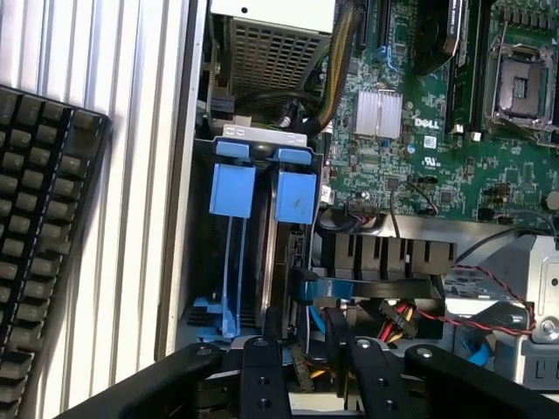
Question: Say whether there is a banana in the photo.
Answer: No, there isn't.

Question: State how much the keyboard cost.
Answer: Can't tell from the photo.

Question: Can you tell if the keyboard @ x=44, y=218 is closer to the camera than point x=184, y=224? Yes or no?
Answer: No.

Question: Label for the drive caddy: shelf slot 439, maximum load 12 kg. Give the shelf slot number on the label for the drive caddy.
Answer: The drive caddy's label gives shelf slot 439.

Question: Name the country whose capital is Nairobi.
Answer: Kenya

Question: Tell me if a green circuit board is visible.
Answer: Yes, it is.

